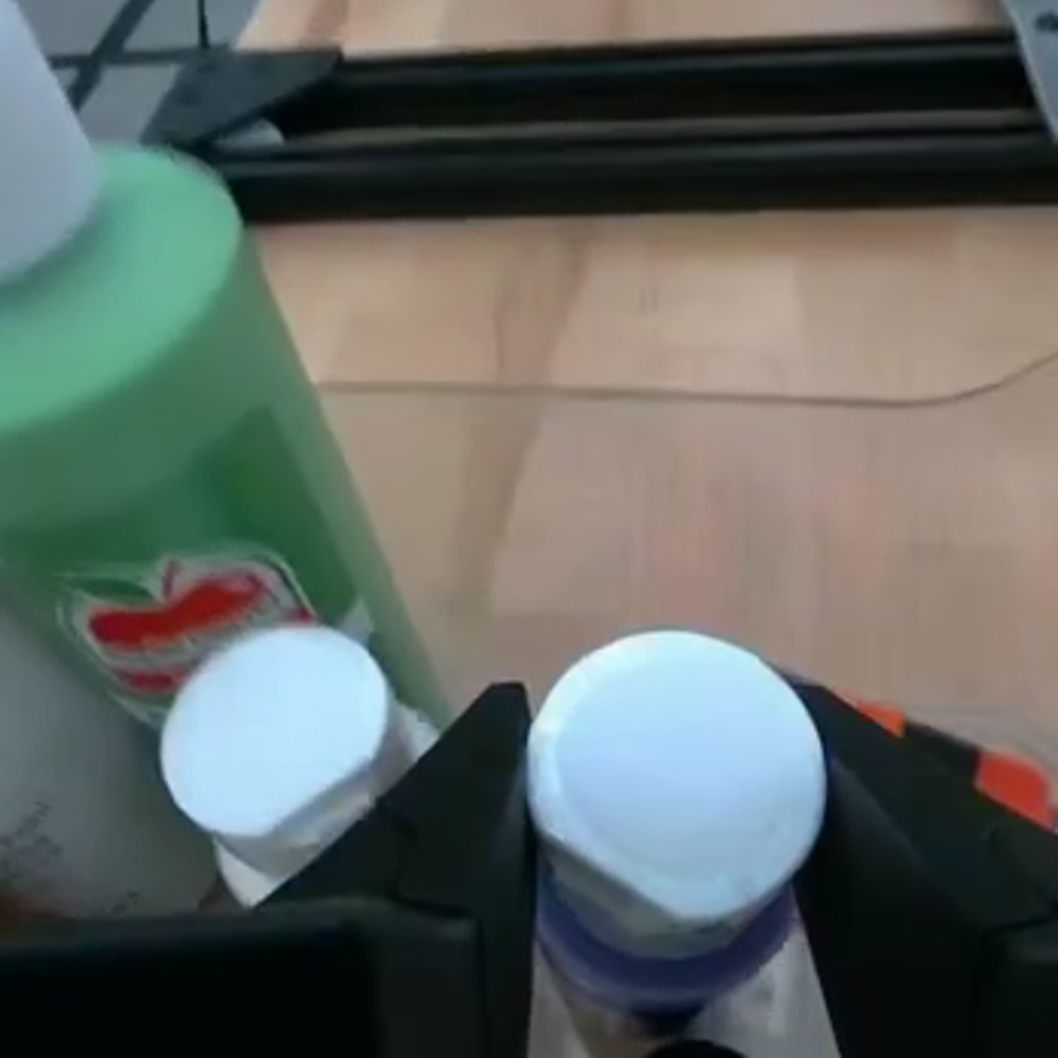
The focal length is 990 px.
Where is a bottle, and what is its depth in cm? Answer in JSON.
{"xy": [53, 367], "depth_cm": 9.0}
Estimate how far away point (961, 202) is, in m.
0.29
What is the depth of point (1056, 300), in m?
0.27
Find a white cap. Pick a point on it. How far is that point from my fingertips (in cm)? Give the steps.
Where the fingertips would meet: pixel (664, 723), depth ≈ 11.0 cm
White cap: pixel (675, 742), depth ≈ 8.5 cm
Forward = object depth − fingertip depth = 8.5 − 11.0 = -2.5 cm
Right of the fingertips ≈ -0.1 cm
Down from the fingertips ≈ -0.3 cm
Straight-line distance = √(forward² + right² + down²) = √((-2.5)² + (-0.1)² + (-0.3)²) = 2.5 cm
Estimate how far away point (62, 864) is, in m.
0.14
